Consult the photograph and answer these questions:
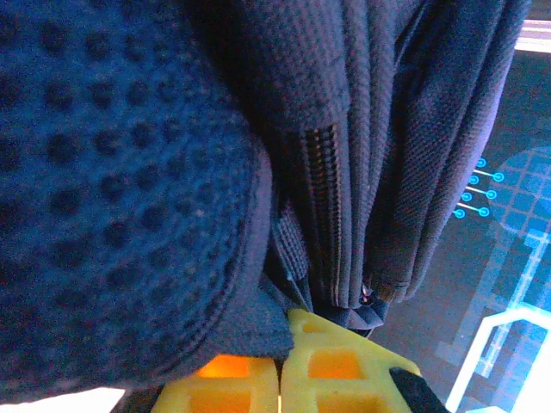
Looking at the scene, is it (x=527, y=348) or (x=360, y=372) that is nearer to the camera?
(x=360, y=372)

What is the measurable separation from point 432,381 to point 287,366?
0.778 m

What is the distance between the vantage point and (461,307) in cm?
67.1

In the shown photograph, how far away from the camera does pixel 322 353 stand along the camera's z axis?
0.228 ft

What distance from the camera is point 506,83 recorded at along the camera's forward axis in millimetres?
657

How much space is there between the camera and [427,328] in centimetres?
69.7

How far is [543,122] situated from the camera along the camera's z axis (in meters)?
0.626

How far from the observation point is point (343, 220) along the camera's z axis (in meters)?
0.073

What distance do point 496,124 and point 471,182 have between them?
0.407 feet

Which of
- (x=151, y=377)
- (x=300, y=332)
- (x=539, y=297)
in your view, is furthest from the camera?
(x=539, y=297)

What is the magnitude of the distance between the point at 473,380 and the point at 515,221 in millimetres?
322

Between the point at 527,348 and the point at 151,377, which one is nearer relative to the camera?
the point at 151,377

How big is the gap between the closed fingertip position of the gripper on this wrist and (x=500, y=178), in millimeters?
718

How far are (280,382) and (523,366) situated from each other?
769 mm

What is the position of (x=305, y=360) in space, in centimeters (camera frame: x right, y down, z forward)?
(0.6, 3.0, 6.6)

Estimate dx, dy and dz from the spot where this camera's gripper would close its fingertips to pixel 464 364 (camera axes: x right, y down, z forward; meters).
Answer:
(0.376, 0.282, 0.568)

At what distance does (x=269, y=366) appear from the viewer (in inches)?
2.47

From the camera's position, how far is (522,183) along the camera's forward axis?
63.5 centimetres

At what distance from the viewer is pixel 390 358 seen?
65 millimetres

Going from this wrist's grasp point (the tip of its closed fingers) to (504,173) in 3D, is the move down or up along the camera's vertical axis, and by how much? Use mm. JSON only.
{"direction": "up", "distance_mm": 98}

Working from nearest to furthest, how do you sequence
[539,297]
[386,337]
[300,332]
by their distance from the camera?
[300,332]
[539,297]
[386,337]

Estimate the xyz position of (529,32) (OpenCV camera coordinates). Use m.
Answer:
(0.481, -0.329, 0.628)

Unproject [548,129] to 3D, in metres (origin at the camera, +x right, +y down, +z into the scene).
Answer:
(0.512, -0.143, 0.621)

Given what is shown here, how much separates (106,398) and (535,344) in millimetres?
742

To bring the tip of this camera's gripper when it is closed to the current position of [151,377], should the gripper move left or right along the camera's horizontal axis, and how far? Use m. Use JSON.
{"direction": "left", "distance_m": 0.018}
